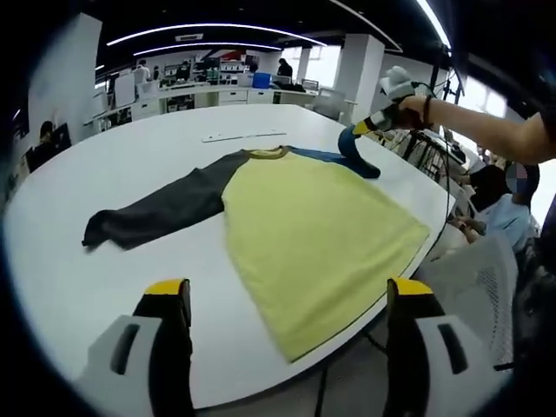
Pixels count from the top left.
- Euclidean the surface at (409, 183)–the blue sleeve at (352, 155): 9 inches
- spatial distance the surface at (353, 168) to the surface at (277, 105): 35 inches
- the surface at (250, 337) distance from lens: 6 inches
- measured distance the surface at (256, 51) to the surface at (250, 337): 303 inches
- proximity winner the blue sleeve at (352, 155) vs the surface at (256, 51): the blue sleeve at (352, 155)
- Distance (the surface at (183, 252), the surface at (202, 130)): 20 inches
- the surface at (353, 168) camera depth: 18 inches
